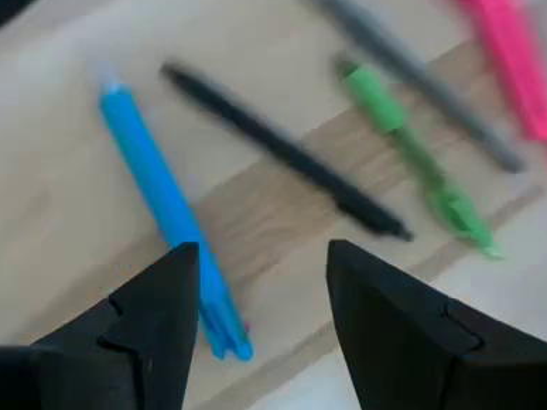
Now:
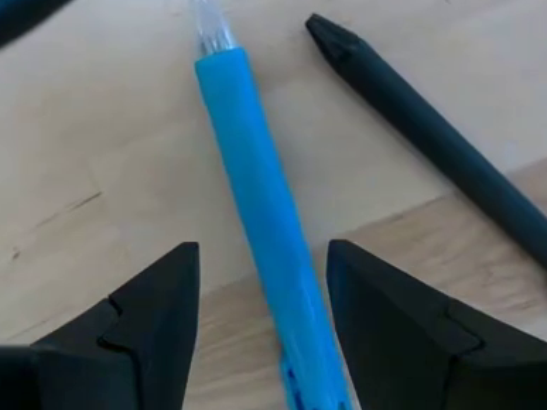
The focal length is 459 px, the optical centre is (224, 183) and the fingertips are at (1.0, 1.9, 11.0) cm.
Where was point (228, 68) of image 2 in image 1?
[120, 103]
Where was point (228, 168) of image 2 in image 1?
[130, 164]
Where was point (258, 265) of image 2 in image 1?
[161, 230]
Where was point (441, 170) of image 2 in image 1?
[256, 143]
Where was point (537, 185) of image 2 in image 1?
[316, 142]
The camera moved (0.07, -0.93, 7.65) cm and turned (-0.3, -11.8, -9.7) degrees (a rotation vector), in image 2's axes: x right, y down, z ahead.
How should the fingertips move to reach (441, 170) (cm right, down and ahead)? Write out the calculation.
Match in image 1: (256, 143)
Lens distortion: small
Without the rotation = (256, 143) rotated by (0.3, 11.8, 9.7) degrees = (360, 153)
Parallax in x = 360 - 441 = -81 px
Pixels from centre = 360 - 224 = 136 px
Depth = (focal length × move right - pixels from centre × move ahead) / parallax = (459 × 0.07 - 136 × 7.65) / (-81) = (32.13 - 1040.4) / (-81) = -1008.27 / (-81) = 12.4 cm
Right of the camera = (x - centre x) × depth / focal length = (441 - 224) × 12.4 / 459 = 5.9 cm
Down from the camera = (y - centre y) × depth / focal length = (170 - 183) × 12.4 / 459 = -0.4 cm
Offset = (right, down, depth) - fingertips = (5.9, -0.4, 12.4) - (1.0, 1.9, 11.0) = (4.9, -2.3, 1.4) cm
Between the fingers? no
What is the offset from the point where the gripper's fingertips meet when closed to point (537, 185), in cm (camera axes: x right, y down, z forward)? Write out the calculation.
Match in image 1: (316, 142)
Lens distortion: small
Without the rotation = (316, 142) rotated by (0.3, 11.8, 9.7) degrees = (426, 162)
Parallax in x = 426 - 537 = -111 px
Pixels from centre = 426 - 224 = 202 px
Depth = (focal length × move right - pixels from centre × move ahead) / parallax = (459 × 0.07 - 202 × 7.65) / (-111) = (32.13 - 1545.3) / (-111) = -1513.17 / (-111) = 13.6 cm
Right of the camera ≈ 9.4 cm
Down from the camera ≈ 0.1 cm
Offset = (right, down, depth) - fingertips = (9.4, 0.1, 13.6) - (1.0, 1.9, 11.0) = (8.4, -1.8, 2.6) cm
Between the fingers? no
